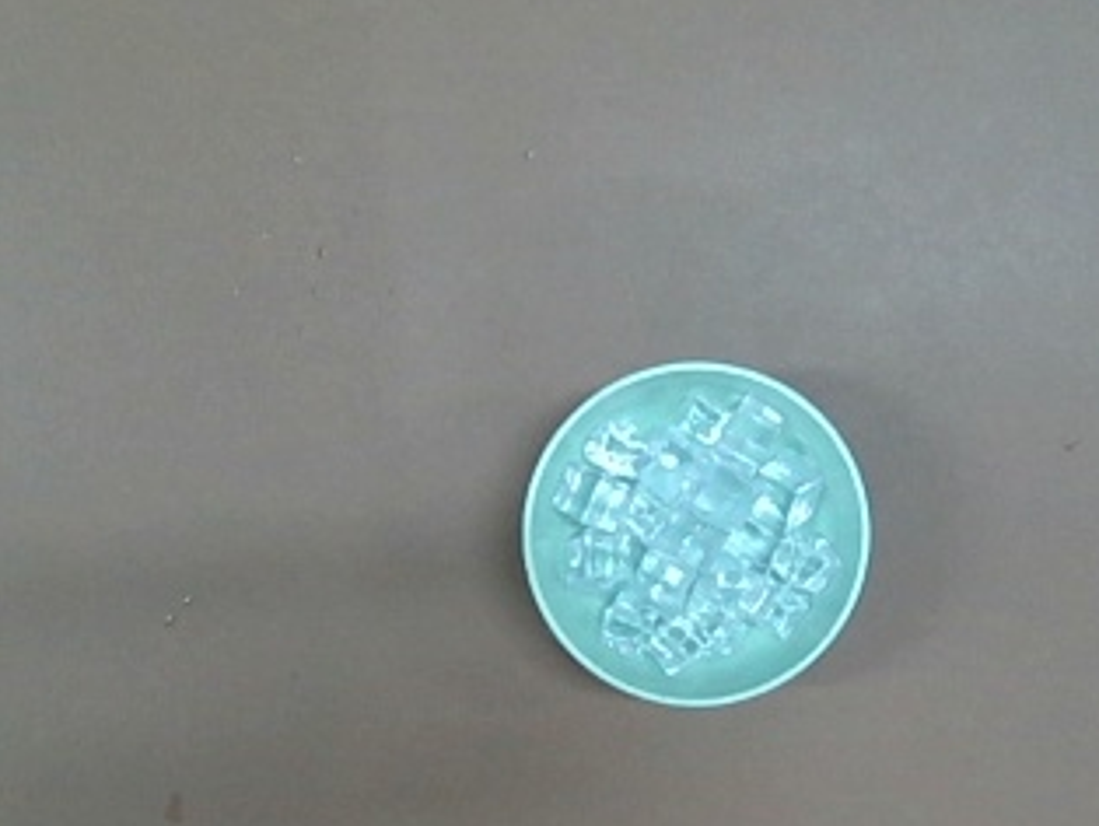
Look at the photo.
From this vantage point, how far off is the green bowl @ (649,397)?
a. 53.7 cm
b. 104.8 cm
a.

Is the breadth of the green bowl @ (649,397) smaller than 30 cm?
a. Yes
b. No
a.

